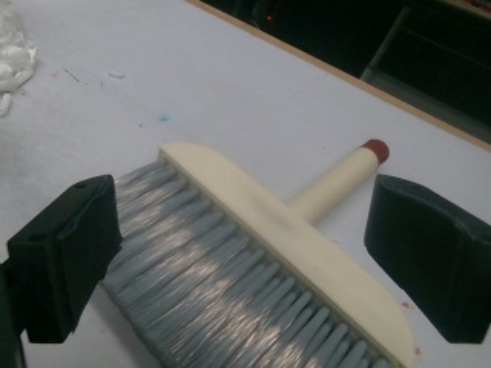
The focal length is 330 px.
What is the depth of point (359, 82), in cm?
49.5
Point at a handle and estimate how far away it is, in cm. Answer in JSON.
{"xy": [339, 181], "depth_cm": 23.6}
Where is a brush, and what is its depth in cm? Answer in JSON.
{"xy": [240, 293], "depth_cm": 14.5}
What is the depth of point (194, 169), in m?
0.185
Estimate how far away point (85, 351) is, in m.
0.128
